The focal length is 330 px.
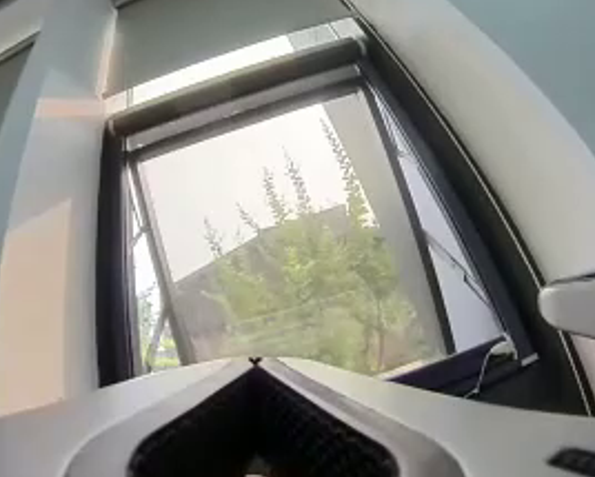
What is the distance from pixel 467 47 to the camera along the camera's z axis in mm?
467

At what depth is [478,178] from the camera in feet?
1.855

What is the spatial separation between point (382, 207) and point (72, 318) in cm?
74.0

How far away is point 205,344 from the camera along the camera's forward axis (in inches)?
33.69

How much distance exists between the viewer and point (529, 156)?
1.431ft

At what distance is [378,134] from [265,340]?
24.34 inches

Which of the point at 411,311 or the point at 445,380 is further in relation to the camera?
the point at 411,311

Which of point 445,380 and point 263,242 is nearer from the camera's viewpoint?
point 445,380

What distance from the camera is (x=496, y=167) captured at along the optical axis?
0.531m

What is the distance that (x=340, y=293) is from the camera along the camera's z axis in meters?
0.857

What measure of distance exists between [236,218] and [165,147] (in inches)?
10.99

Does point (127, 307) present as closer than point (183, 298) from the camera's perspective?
Yes

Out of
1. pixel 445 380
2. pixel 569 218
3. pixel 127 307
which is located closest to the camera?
pixel 569 218

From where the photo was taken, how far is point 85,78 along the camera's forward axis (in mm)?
674

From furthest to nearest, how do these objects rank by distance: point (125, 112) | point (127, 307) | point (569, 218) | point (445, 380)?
point (125, 112)
point (127, 307)
point (445, 380)
point (569, 218)

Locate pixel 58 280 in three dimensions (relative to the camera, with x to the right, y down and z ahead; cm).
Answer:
(-38.2, 7.8, 46.8)

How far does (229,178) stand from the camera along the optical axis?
87.1cm

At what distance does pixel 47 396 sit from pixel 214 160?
67.3 centimetres

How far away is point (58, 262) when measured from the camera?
47.8 cm

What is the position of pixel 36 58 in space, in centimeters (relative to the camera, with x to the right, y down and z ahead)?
(-57.3, -38.6, 54.4)

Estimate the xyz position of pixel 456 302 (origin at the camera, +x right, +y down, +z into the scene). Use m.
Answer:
(0.387, 0.162, 0.796)

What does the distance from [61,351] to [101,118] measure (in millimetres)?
592

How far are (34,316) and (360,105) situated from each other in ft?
2.876
